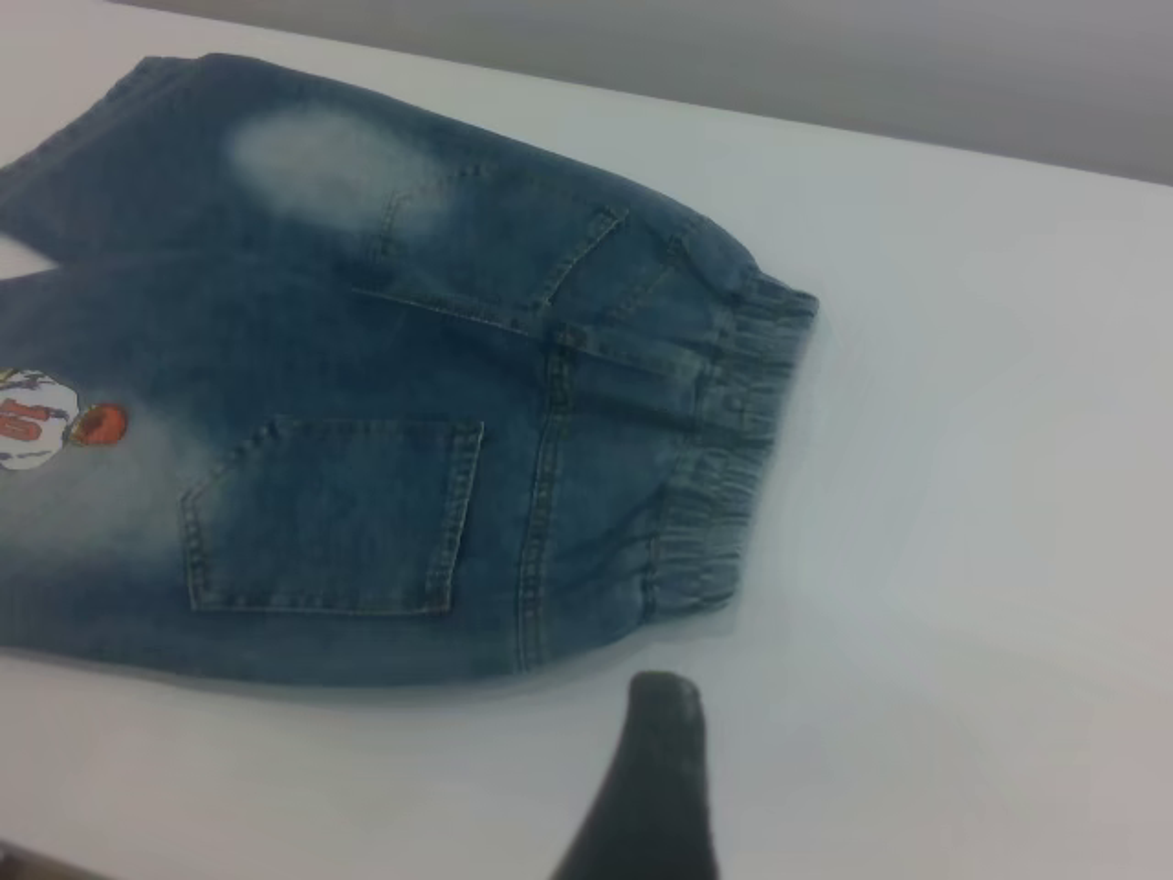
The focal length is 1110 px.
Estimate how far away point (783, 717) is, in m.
0.481
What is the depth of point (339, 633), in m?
0.482
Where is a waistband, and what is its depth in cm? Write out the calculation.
Location: (717, 495)
Edge pixels: (691, 442), (765, 463)
Span in pixels = √((765 - 691)² + (463 - 442)²) = 77 px
Physical span ≈ 3.8 cm
Distance = focal length · physical span / span in pixels = 1110 · 3.8 / 77 = 54.8 cm
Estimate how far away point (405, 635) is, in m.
0.481
